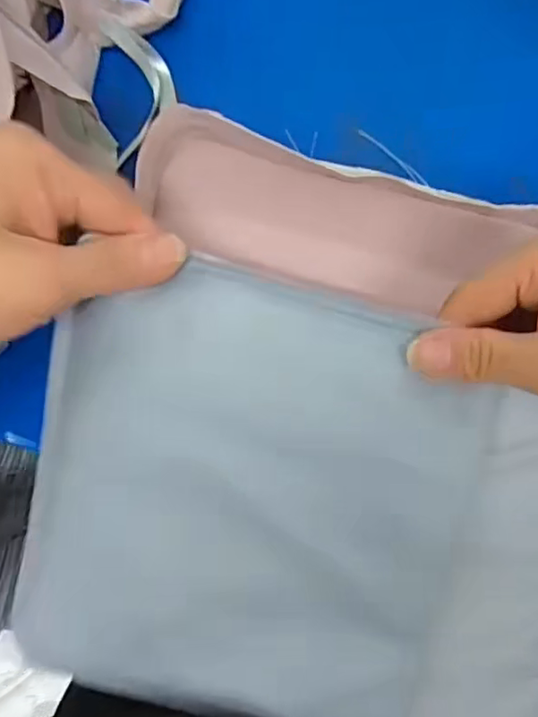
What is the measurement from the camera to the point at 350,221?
0.341m

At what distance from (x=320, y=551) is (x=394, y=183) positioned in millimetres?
213

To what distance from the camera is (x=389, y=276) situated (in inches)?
13.42

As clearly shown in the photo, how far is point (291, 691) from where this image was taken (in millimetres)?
259

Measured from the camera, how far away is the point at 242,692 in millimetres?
259

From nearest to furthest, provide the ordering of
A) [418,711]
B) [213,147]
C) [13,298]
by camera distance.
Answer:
1. [13,298]
2. [418,711]
3. [213,147]

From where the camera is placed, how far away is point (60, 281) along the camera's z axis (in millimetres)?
228

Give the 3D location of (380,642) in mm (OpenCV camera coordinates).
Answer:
(58, 147, 258)

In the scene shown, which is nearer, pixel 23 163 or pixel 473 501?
pixel 23 163

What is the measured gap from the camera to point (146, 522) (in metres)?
0.268

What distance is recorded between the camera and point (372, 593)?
261mm

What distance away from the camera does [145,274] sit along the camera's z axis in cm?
25.0

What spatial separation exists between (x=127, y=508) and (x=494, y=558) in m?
0.185

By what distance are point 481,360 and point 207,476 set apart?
0.140 m

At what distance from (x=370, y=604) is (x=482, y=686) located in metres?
0.071

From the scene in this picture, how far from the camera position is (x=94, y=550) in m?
0.267

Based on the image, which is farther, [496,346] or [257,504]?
[257,504]

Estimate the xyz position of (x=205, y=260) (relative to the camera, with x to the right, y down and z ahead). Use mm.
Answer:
(-27, -42, 259)

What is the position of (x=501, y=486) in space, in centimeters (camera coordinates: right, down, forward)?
(11.4, 6.2, 24.8)

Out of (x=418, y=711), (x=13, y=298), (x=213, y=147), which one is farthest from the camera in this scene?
(x=213, y=147)

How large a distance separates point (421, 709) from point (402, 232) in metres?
0.265

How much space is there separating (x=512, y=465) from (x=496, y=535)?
37 mm

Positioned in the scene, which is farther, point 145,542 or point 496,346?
point 145,542
